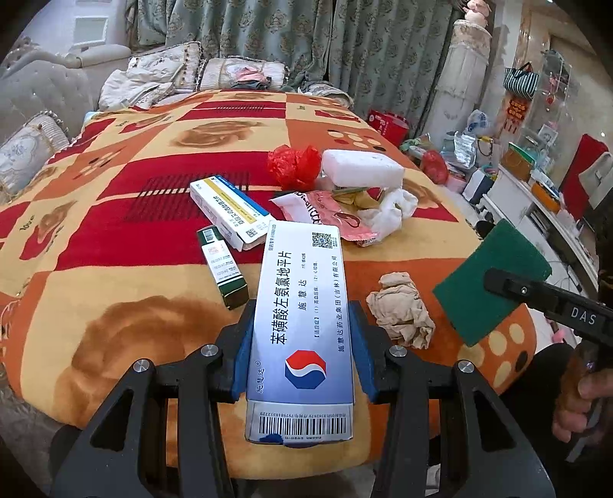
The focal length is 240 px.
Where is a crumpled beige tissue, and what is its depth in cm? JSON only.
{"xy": [402, 310], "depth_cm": 16.3}
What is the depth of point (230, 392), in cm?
6.3
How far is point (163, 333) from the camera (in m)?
0.15
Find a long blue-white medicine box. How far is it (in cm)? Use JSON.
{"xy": [302, 307], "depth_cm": 11.1}
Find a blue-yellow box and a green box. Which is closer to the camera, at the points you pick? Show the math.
Blue-yellow box: at (230, 211), depth ≈ 23.0 cm
Green box: at (223, 268), depth ≈ 17.5 cm
Compare the depths: 17.5 < 23.0
Closer to the camera: green box
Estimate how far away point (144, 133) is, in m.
0.46
